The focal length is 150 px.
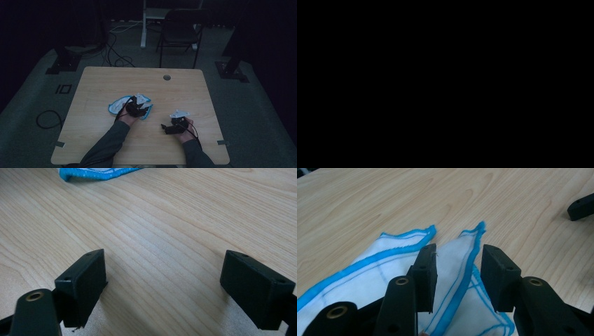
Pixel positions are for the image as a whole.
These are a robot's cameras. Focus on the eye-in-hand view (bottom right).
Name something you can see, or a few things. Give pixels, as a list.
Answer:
- blue hem (380, 256)

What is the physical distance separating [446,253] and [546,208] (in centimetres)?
14.1

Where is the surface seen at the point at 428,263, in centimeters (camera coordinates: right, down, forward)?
(-0.9, 0.6, 8.0)

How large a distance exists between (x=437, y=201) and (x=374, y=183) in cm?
11.4

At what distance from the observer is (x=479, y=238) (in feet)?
0.568

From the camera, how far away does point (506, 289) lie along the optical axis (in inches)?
2.89

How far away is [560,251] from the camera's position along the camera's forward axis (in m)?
0.158

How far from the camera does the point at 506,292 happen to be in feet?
0.242

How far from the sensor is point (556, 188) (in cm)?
20.7

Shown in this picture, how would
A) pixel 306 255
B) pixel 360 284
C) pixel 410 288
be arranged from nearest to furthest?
pixel 410 288
pixel 360 284
pixel 306 255

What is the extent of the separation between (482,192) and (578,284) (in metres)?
0.152

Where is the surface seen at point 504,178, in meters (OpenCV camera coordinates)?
(0.088, -0.109, 0.225)

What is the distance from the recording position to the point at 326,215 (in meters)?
0.213

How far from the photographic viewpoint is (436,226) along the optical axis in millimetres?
187

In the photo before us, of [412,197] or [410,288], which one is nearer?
[410,288]

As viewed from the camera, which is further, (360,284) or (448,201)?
(448,201)

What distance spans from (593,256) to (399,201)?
0.237 metres

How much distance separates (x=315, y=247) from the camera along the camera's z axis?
0.605ft
